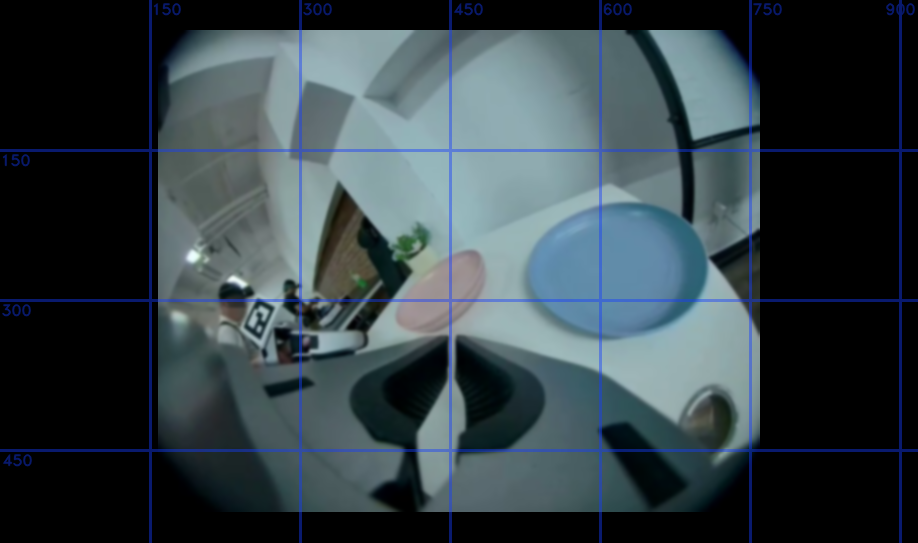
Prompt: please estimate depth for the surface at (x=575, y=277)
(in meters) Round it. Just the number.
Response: 0.19

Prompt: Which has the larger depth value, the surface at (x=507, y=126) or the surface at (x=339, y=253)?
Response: surface at (x=339, y=253)

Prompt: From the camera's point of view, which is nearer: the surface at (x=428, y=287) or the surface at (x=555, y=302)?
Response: surface at (x=555, y=302)

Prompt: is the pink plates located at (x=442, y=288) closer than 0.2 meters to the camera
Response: No

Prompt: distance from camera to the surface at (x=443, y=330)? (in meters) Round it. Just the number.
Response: 0.28

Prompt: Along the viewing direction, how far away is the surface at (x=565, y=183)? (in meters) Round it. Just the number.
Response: 0.46

